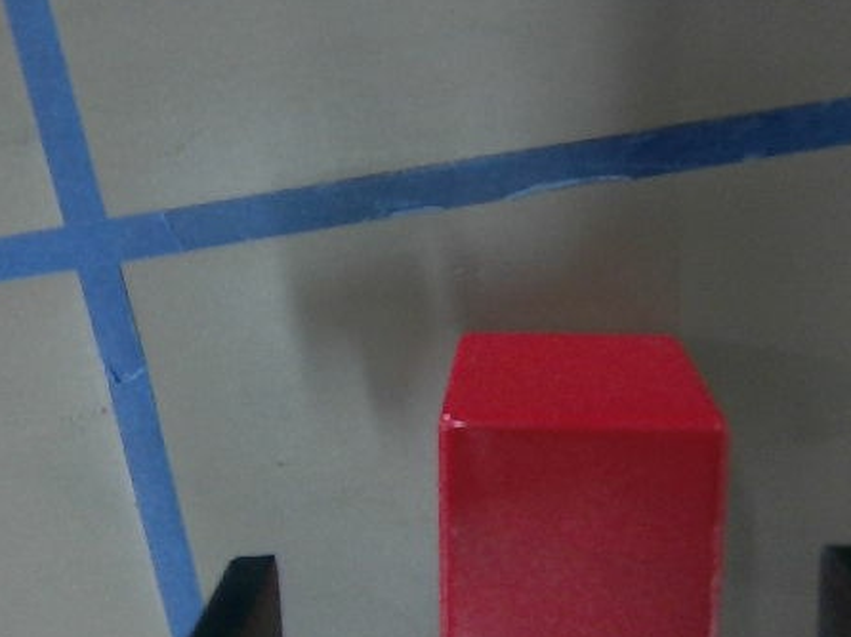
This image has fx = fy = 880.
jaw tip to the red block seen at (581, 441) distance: 0.030 metres
